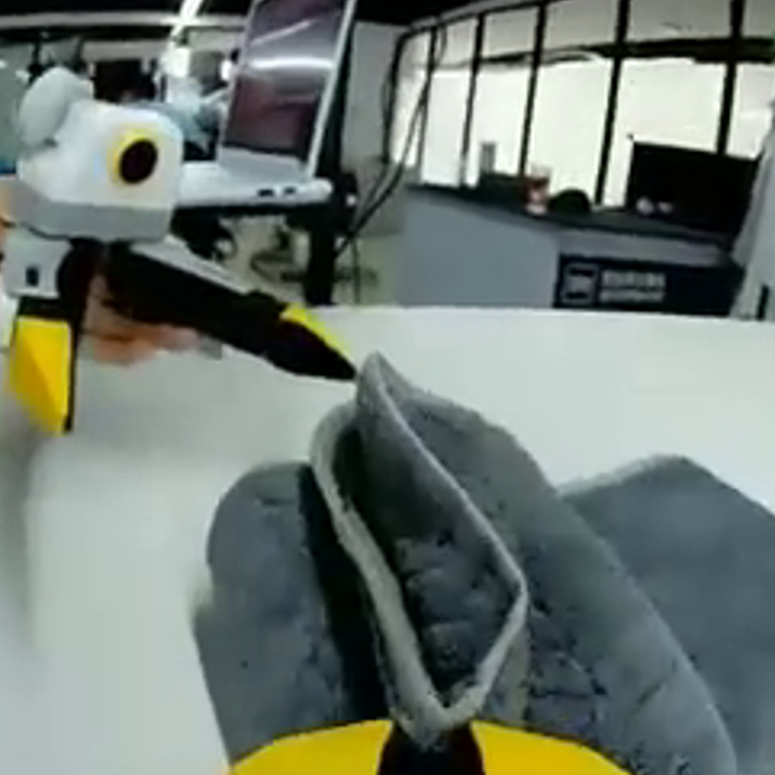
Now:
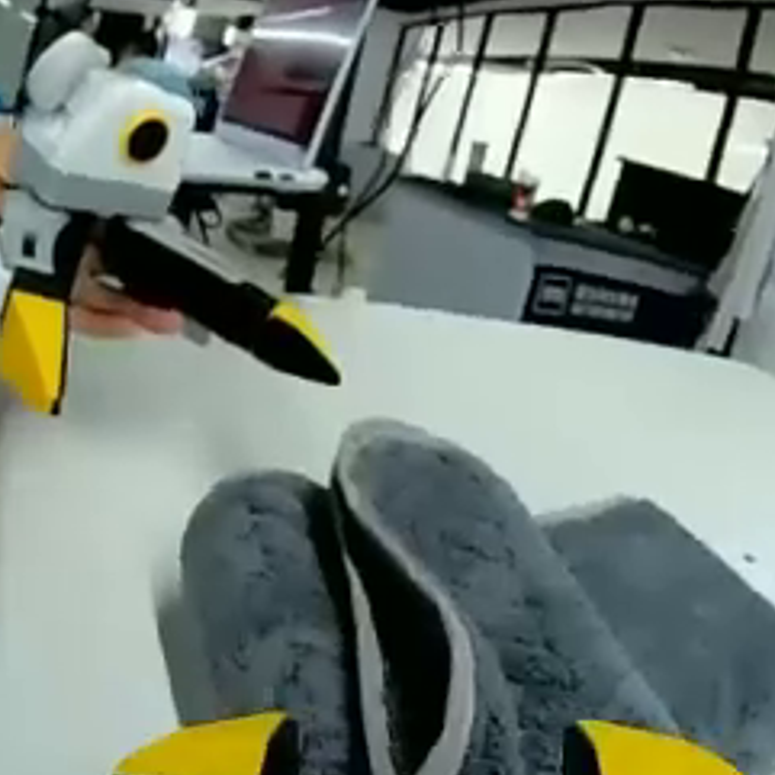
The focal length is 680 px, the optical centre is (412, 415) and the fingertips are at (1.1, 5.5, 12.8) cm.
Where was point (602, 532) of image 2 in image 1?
[637, 494]
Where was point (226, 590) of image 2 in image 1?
[249, 585]
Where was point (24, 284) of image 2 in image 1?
[29, 311]
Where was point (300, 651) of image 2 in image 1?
[317, 633]
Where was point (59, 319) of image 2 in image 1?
[65, 340]
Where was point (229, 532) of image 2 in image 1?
[248, 528]
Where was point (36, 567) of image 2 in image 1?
[73, 590]
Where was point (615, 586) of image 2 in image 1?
[654, 546]
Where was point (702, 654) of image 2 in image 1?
[753, 602]
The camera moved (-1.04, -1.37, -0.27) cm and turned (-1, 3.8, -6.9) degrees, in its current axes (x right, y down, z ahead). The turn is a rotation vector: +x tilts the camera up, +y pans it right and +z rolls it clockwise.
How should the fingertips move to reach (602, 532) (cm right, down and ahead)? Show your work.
Same point in image 1: (637, 494)
Lens distortion: small
With the camera's turn undone = (637, 494) rotated by (1, -3.8, 6.9) degrees = (578, 504)
Shift in y = 504 - 532 = -28 px
Pixels from centre = 504 - 415 = 89 px
Depth = (focal length * move down - pixels from centre * move ahead) / shift = (680 * (-1.37) - 89 * (-0.27)) / (-28) = (-931.6 - (-24.03)) / (-28) = -907.57 / (-28) = 32.4 cm
Right of the camera ~ 9.4 cm
Down from the camera ~ 5.8 cm
From the fingertips = (right, down, depth) - fingertips = (9.4, 5.8, 32.4) - (1.1, 5.5, 12.8) = (8.3, 0.3, 19.6) cm
Between the fingers? no
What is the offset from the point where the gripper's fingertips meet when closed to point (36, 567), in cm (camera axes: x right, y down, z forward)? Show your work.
Same point in image 1: (73, 590)
Lens distortion: too large to triangulate
Depth ~ 23.9 cm
Right of the camera ~ -15.1 cm
Down from the camera ~ 6.1 cm
From the fingertips = (right, down, depth) - fingertips = (-15.1, 6.1, 23.9) - (1.1, 5.5, 12.8) = (-16.2, 0.6, 11.1) cm
Between the fingers? no
